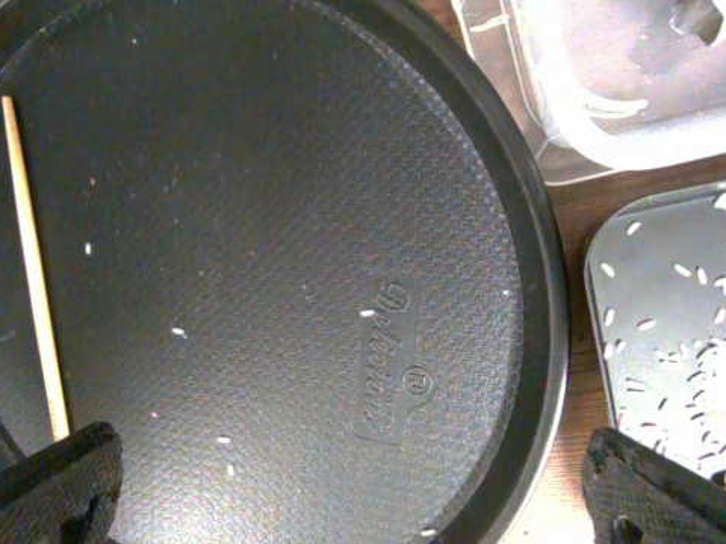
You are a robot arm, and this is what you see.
Judging by eye, the large round black tray located at (322,227) is 23.0 cm from the camera.
In this image, the depth of the shallow black rectangular tray located at (642,302) is roughly 20.7 cm.
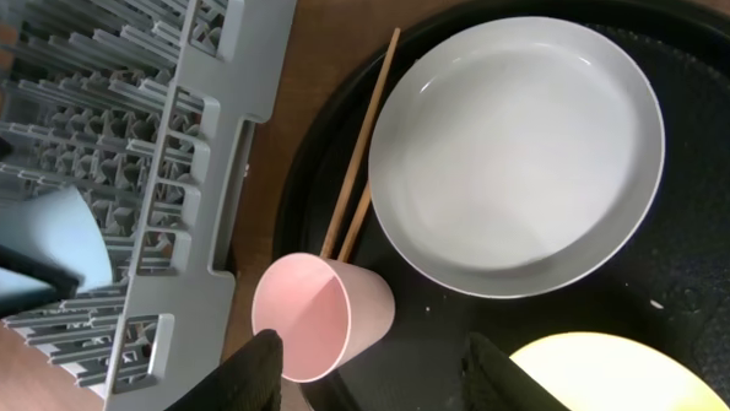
Judging by eye, the pink cup located at (322,317) is 28.2 cm from the camera.
In this image, the depth of point (453,22) is roughly 29.4 cm.
